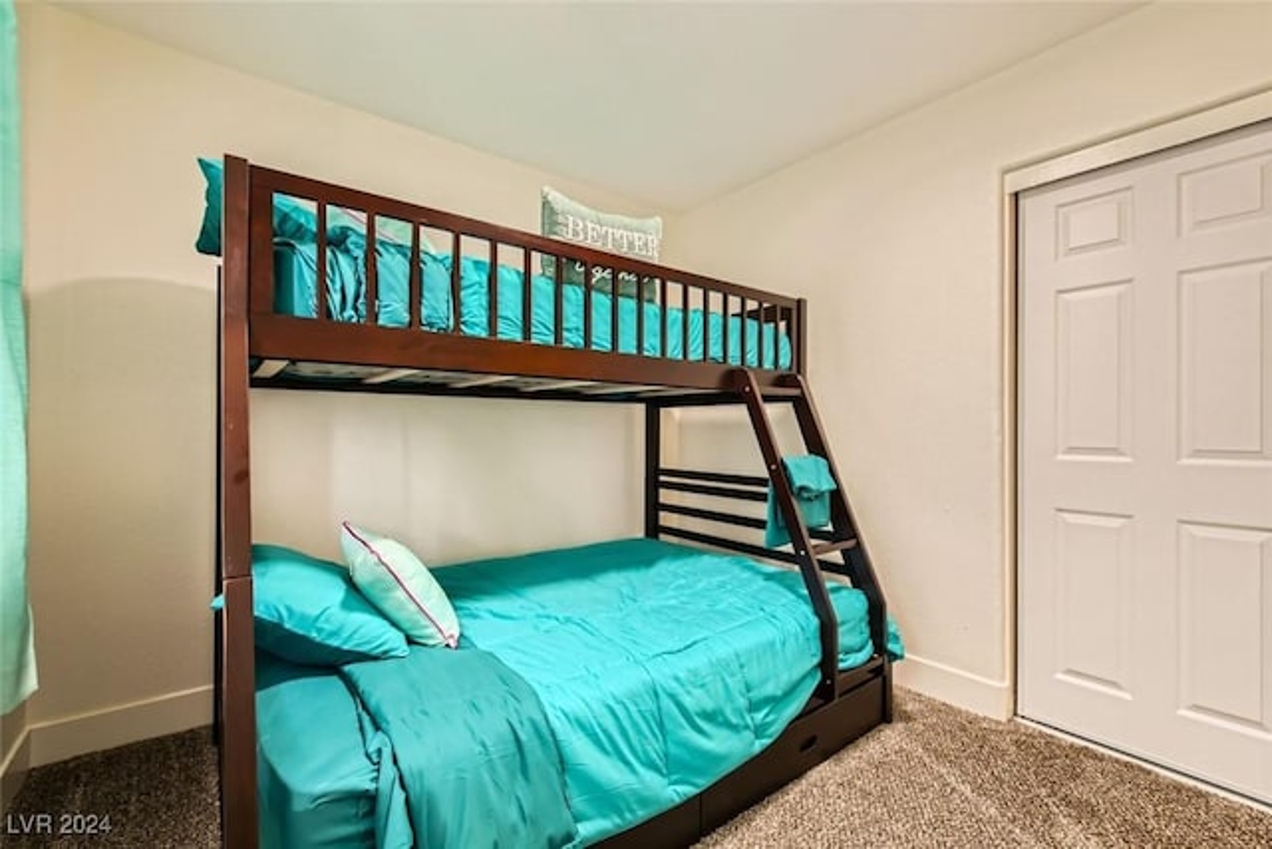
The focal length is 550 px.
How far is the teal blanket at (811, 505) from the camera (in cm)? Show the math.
Opposite edges: (787, 455), (787, 545)
True span: about 34.3 cm
Apparent span = 545 - 455 = 90 px
Depth = focal length * true span / apparent span = 550 * 34.3 / 90 = 209.6 cm
